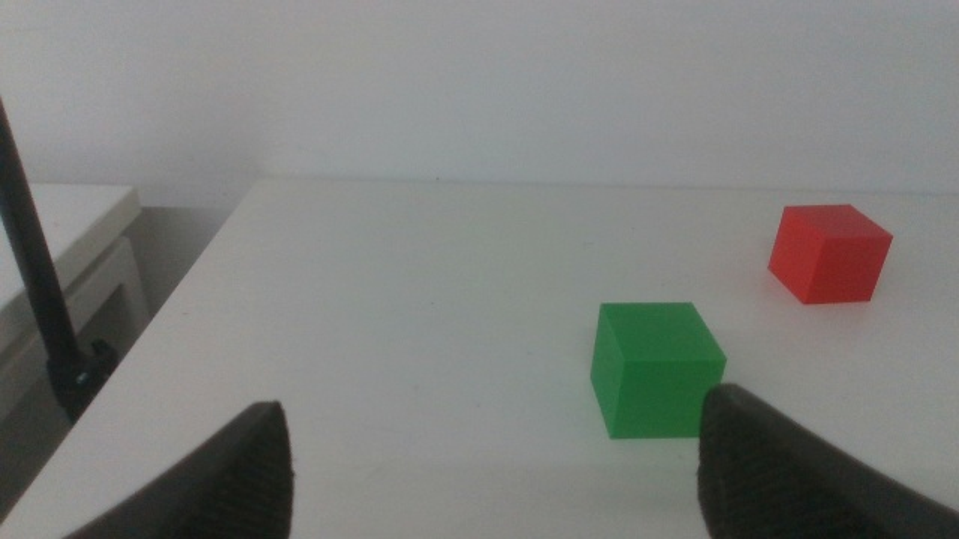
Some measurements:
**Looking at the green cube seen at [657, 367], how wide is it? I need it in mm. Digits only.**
73

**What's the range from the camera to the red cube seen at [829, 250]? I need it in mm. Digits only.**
460

